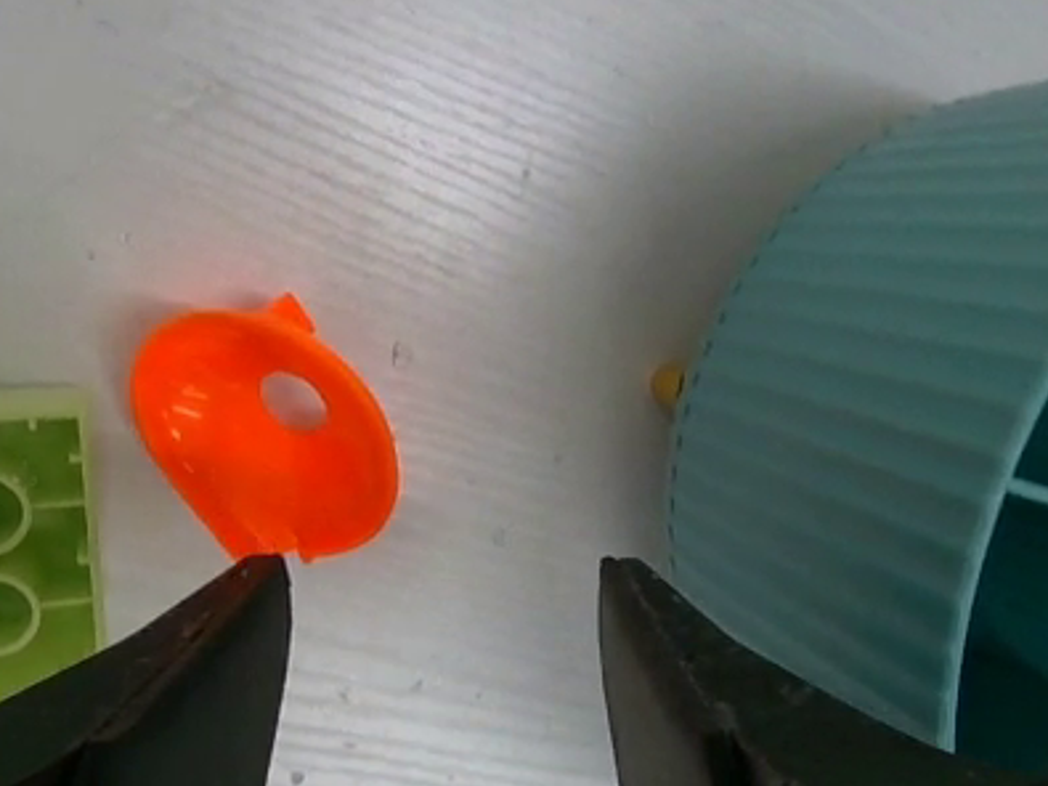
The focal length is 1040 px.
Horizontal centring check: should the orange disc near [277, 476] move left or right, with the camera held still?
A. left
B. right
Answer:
B
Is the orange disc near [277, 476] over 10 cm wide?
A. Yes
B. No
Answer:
B
